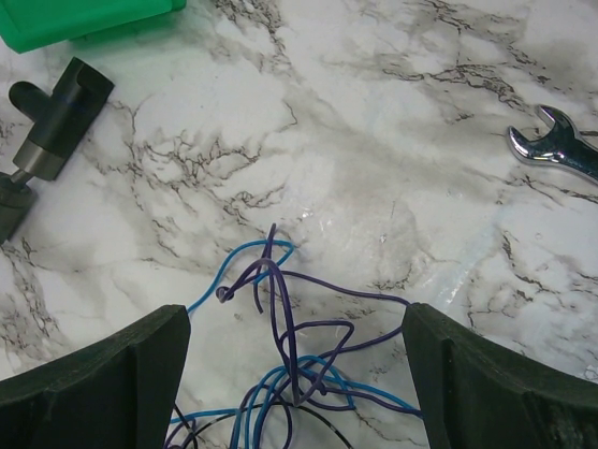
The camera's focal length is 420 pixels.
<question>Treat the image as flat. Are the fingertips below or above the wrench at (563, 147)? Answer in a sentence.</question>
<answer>The fingertips appear below the wrench at (563, 147) in the image.</answer>
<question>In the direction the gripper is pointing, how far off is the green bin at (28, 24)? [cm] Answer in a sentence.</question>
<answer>Measured along the approach axis, the fingertips are short of the green bin at (28, 24) by 19.7 cm.</answer>
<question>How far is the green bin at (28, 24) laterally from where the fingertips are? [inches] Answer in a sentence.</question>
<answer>The off-center distance of the green bin at (28, 24) from the gripper centerline is 6.6 in to the left.</answer>
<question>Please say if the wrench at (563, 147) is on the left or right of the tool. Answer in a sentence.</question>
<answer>To line up with the wrench at (563, 147), the gripper must shift right.</answer>
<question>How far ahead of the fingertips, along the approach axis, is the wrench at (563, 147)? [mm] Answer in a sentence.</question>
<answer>Along where the gripper points, the separation between its tips and the wrench at (563, 147) is 65 mm.</answer>
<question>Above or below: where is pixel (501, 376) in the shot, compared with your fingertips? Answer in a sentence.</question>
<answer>Pixel (501, 376) appears below the fingertips in the shot.</answer>
